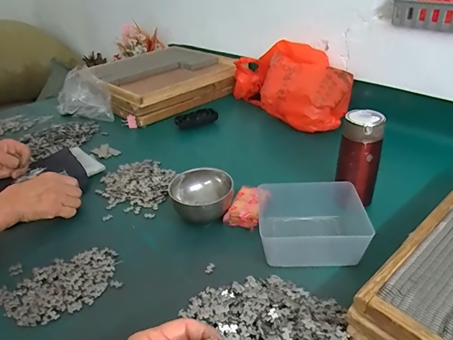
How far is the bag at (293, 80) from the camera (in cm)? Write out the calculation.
Opposite edges: (235, 60), (343, 116)
True span ≈ 31.7 cm
Span in the image = √((343 − 235)² + (116 − 60)²) = 122 px
Focal length ≈ 360 px
Distance from the camera = focal length × true span ÷ span in the image = 360 × 31.7 ÷ 122 = 93.5 cm
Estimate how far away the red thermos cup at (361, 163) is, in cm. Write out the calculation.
Opposite edges: (379, 112), (364, 206)
True span ≈ 15.7 cm
Span in the image = √((379 − 364)² + (206 − 112)²) = 95 px
Distance from the camera = focal length × true span ÷ span in the image = 360 × 15.7 ÷ 95 = 59.5 cm
